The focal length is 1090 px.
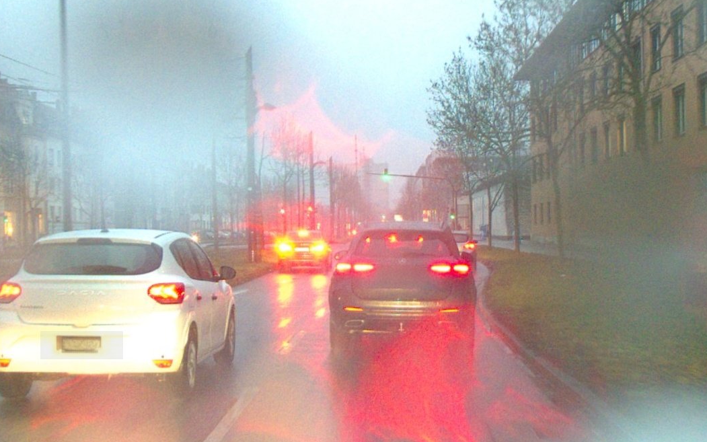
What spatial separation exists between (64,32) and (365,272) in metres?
7.89

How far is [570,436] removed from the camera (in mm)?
8480

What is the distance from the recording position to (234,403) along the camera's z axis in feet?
31.2

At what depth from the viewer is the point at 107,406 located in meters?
8.93

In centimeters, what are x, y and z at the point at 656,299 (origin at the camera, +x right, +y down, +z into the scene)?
(561, 138, 1986)

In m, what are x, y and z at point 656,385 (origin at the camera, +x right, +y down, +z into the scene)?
(2.78, 1.44, 9.86)

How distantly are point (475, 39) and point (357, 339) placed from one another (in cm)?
2582

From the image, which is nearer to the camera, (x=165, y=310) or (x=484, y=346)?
(x=165, y=310)

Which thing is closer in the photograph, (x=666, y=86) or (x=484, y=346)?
(x=666, y=86)

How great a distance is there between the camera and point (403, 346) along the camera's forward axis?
42.1ft

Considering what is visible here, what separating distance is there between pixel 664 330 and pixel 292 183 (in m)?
5.43

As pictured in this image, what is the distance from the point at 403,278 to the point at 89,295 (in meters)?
4.78

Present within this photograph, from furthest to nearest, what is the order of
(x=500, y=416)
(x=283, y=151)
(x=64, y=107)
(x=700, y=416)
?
(x=283, y=151) → (x=64, y=107) → (x=500, y=416) → (x=700, y=416)

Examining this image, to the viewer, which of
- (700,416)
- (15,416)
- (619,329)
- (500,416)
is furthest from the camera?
(619,329)

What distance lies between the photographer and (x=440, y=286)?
12.9 m

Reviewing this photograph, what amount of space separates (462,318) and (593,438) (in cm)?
457

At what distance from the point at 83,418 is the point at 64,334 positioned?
665 mm

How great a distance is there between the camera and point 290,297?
1283 cm

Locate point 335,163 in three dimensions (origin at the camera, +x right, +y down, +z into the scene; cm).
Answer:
(-21, -65, 1301)

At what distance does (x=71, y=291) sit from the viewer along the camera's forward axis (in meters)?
8.98

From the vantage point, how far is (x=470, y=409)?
1274 centimetres

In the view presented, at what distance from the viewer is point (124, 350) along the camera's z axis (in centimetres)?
894
